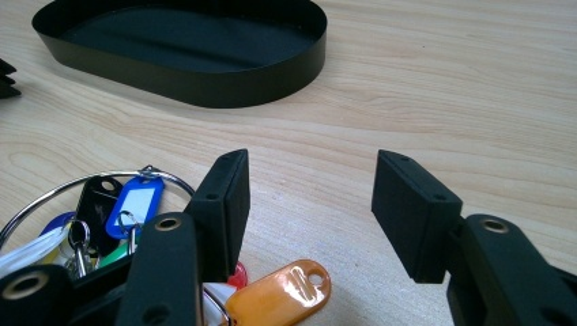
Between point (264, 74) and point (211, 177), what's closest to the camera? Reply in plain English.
For point (264, 74) versus point (211, 177), closer to the camera is point (211, 177).

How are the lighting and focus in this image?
The scene is evenly lit and mostly clear, with a bright glare on the shiny orange tag.

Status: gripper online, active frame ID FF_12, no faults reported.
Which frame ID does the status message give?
FF_12

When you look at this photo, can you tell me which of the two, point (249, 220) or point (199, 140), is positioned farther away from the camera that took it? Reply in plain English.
Of point (249, 220) and point (199, 140), the more distant from the viewpoint is point (199, 140).

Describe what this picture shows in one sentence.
A black two-fingered gripper is over a light wood-grain table with a bunch of colourful tags on a metal ring and a shallow black oval tray.

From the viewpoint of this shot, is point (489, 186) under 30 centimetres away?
yes

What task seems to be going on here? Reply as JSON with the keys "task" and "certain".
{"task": "possibly picking up the ring of tags, perhaps to put it in the tray", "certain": false}

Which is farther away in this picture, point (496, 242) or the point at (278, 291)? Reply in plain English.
Between the point at (278, 291) and point (496, 242), the one that lies farther from the camera is the point at (278, 291).

